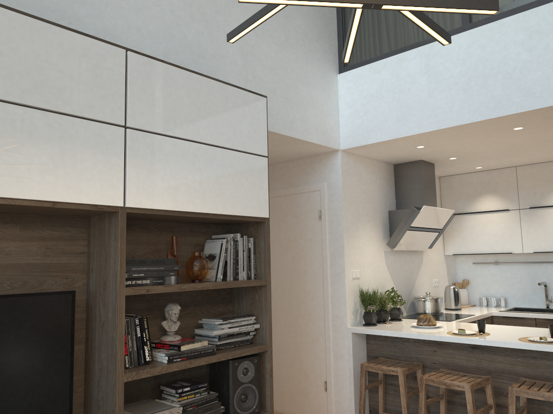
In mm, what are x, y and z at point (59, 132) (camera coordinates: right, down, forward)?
(-935, -323, 2066)

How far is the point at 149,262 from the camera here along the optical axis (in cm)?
241

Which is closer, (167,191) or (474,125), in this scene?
(167,191)

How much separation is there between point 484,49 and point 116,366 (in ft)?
10.5

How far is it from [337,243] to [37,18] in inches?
114

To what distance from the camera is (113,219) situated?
2295 millimetres

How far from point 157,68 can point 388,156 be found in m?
2.69

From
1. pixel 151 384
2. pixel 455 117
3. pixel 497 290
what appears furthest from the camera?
pixel 497 290

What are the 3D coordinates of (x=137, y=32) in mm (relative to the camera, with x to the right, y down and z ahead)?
(-814, -1027, 2815)

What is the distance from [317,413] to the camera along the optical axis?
13.9 ft

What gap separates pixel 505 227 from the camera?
5249mm

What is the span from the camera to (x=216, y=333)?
2.70 meters

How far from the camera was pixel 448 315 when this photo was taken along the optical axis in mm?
4717

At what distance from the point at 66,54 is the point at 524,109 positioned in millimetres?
2857

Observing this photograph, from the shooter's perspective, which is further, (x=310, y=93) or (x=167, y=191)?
(x=310, y=93)

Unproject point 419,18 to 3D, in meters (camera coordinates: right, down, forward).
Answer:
(0.37, -0.49, 1.24)

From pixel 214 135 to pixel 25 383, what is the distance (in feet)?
5.01

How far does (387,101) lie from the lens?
3.98 meters

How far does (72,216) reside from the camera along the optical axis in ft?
7.91

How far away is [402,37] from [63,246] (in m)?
3.10

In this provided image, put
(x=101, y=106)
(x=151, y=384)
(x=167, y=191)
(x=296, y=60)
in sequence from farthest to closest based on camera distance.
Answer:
(x=296, y=60)
(x=151, y=384)
(x=167, y=191)
(x=101, y=106)

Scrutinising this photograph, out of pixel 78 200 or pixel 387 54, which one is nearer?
pixel 78 200

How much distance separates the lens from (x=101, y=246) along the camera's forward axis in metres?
2.35
